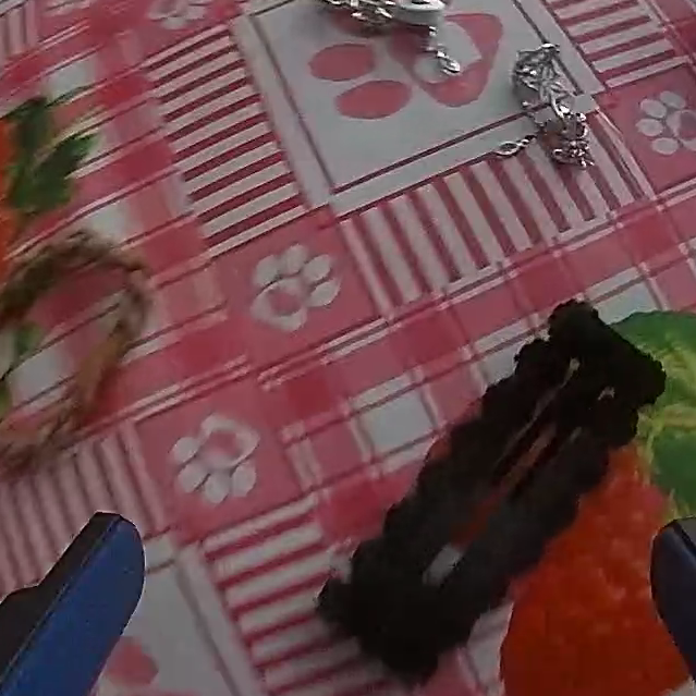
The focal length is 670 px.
1. What's the minimum gripper opening that fits around the black hair clip seen at <515, 467>?
approximately 2.8 centimetres
